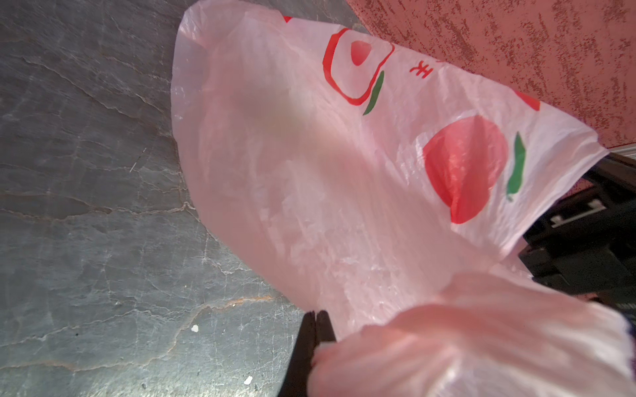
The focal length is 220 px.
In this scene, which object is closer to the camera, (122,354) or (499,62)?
(122,354)

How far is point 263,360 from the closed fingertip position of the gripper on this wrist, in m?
0.202

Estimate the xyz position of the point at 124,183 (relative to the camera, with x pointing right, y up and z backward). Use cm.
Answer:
(-16.6, 1.1, -19.4)

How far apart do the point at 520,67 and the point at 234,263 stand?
0.686 m

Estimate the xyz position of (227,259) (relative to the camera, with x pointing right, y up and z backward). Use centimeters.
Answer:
(-9.3, -6.2, -23.8)

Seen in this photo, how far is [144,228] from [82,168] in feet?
0.205

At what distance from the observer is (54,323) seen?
160 millimetres

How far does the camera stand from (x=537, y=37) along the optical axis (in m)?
0.439

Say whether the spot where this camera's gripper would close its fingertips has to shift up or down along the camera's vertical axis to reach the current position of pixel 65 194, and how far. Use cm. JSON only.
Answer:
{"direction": "up", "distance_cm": 5.3}

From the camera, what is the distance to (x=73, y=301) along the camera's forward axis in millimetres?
167

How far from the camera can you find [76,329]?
16.6 cm

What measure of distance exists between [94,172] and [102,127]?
1.48 inches

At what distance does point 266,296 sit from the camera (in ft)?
0.851

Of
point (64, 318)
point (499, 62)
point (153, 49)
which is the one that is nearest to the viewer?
point (64, 318)

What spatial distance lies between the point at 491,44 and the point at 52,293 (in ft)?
2.417

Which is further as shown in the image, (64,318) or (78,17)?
(78,17)

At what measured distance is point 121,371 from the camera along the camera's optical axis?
177mm

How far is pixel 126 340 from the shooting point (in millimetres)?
182

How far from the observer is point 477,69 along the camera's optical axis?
0.521m

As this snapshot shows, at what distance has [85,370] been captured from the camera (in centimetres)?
16.6

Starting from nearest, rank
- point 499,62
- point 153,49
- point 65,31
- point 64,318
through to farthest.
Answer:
point 64,318, point 65,31, point 153,49, point 499,62

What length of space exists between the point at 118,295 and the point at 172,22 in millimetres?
254

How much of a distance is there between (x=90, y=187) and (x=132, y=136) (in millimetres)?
52

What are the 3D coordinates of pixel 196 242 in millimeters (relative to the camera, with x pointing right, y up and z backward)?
(-118, -42, -223)

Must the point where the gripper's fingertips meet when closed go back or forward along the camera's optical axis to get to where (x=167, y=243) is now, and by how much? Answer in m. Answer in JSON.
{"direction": "forward", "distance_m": 0.114}

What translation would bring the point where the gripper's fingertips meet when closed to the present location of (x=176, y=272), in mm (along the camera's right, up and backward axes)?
(-129, -15, -115)

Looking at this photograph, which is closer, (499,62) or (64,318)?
(64,318)
